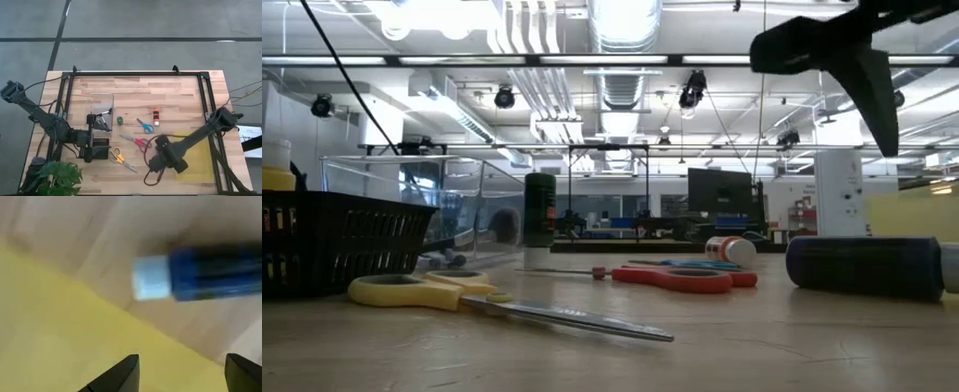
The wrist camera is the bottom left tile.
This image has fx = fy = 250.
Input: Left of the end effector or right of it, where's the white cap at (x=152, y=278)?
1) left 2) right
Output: 1)
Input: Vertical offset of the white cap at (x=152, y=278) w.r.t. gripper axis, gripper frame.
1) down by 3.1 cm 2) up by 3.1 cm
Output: 2)
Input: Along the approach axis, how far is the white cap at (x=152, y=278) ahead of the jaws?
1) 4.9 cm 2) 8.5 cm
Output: 1)
